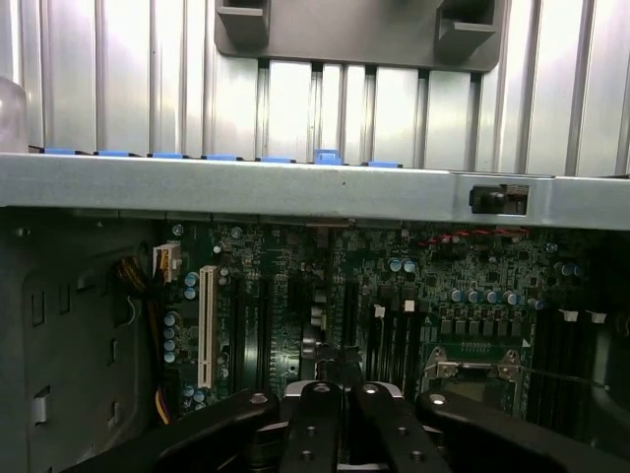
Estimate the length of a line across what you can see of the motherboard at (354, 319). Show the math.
True span ≈ 27.2 cm
Edge pixels: (163, 318), (535, 320)
Span in the image = √((535 − 163)² + (320 − 318)²) = 372 px
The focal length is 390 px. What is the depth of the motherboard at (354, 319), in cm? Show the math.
Distance = focal length × true span ÷ span in the image = 390 × 27.2 ÷ 372 = 28.5 cm
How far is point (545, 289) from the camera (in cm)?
28.3
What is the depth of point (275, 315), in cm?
28.2
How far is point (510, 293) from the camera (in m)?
0.278
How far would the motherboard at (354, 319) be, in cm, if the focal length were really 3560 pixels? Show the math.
Distance = focal length × true span ÷ span in the image = 3560 × 27.2 ÷ 372 = 260.3 cm
